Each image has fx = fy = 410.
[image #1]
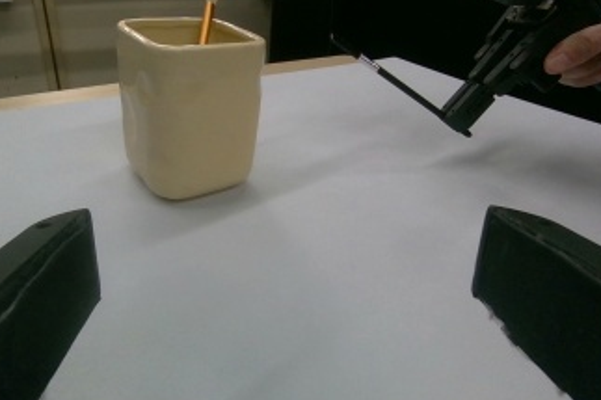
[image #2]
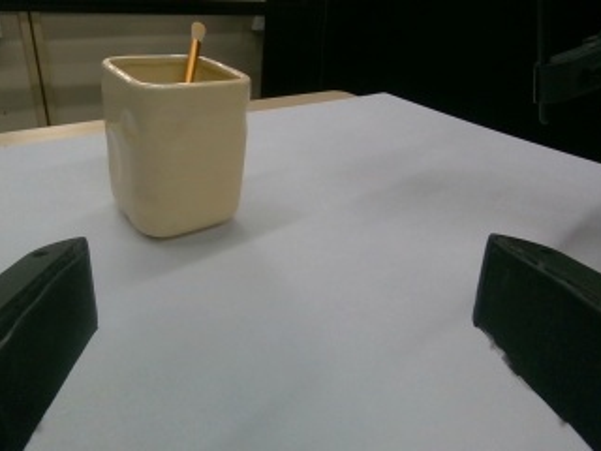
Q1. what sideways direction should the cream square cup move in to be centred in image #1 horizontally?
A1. right

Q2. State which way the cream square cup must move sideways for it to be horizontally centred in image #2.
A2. right

